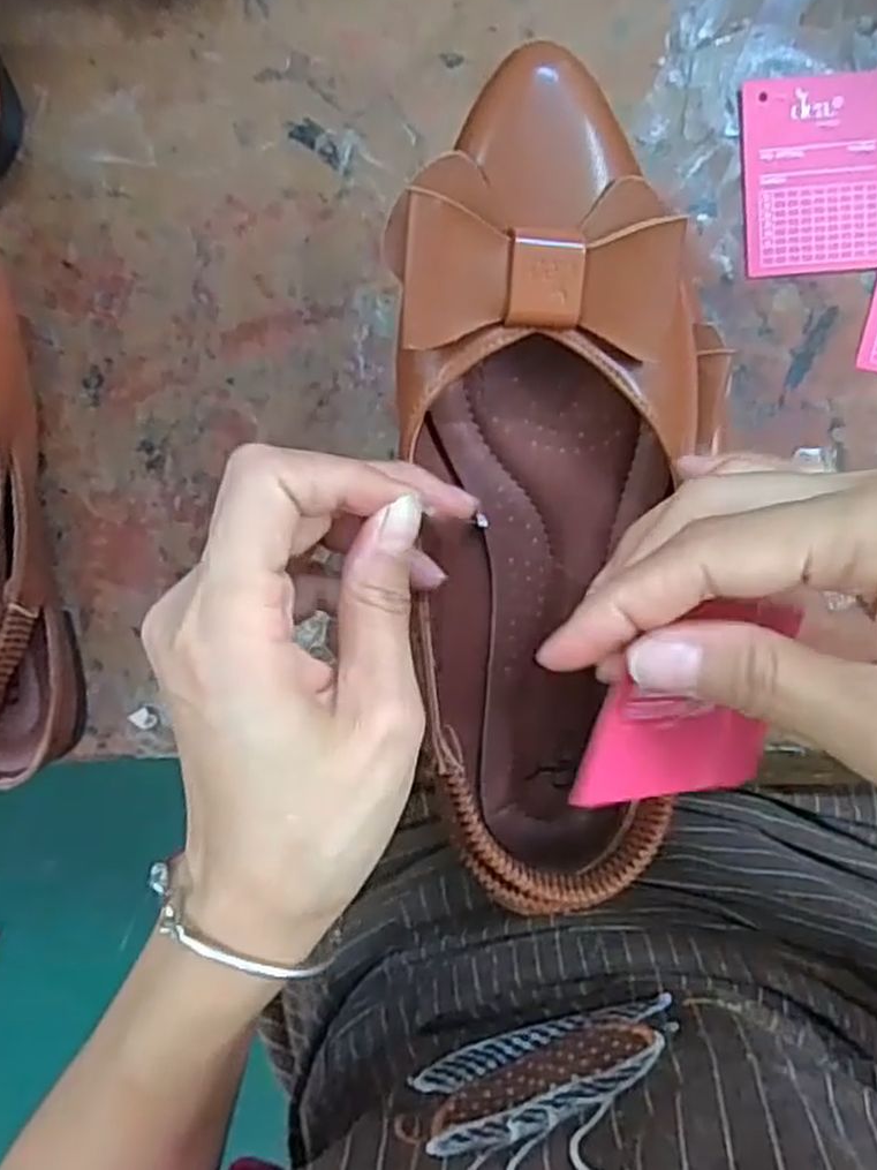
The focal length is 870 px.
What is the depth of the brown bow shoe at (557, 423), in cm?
26.0
